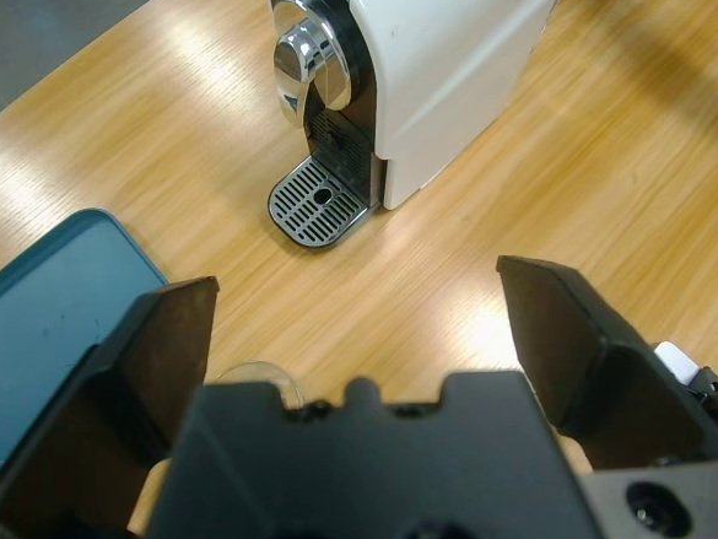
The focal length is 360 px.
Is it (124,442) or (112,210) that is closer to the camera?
(124,442)

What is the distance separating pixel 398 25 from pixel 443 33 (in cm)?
3.7

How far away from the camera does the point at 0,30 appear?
4.766 ft

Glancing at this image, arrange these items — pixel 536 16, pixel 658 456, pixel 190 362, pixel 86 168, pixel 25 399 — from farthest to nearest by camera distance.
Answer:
pixel 86 168 > pixel 25 399 > pixel 536 16 > pixel 190 362 > pixel 658 456

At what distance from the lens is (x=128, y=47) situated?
45.2cm

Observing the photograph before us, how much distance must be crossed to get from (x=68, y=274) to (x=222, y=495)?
427 mm

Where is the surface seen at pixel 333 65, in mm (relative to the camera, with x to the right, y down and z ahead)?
(-15, -117, 222)

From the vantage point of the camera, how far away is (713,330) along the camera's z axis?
343mm

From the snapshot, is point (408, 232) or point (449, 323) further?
point (408, 232)

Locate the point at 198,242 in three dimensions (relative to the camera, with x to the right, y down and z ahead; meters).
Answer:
(-0.165, -0.027, 0.378)

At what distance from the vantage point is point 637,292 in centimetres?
35.6

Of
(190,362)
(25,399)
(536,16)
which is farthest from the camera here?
(25,399)

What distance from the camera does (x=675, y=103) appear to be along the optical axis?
42.4cm

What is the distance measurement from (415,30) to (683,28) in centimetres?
47.3

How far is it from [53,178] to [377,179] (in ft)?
1.171

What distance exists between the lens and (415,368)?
13.23 inches

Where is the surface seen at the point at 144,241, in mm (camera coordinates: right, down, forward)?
(-221, -29, 379)

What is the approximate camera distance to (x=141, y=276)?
14.37 inches

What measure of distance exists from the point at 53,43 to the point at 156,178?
158.7 centimetres

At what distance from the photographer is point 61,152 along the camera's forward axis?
41.0 cm

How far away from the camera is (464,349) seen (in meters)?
0.341

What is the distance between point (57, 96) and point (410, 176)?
0.422 metres

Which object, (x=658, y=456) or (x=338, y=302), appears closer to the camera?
(x=658, y=456)
